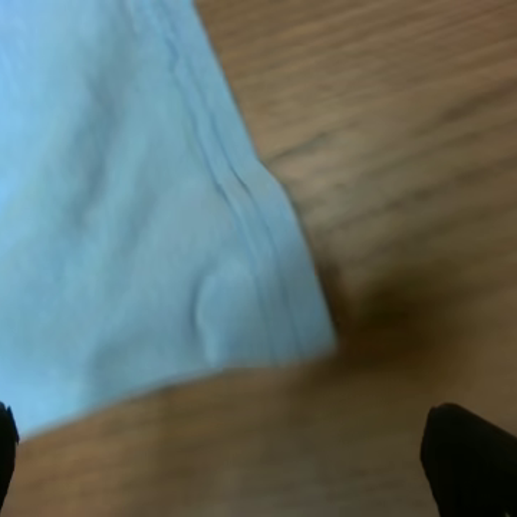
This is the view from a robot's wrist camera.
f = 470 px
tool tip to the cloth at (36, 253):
10 centimetres
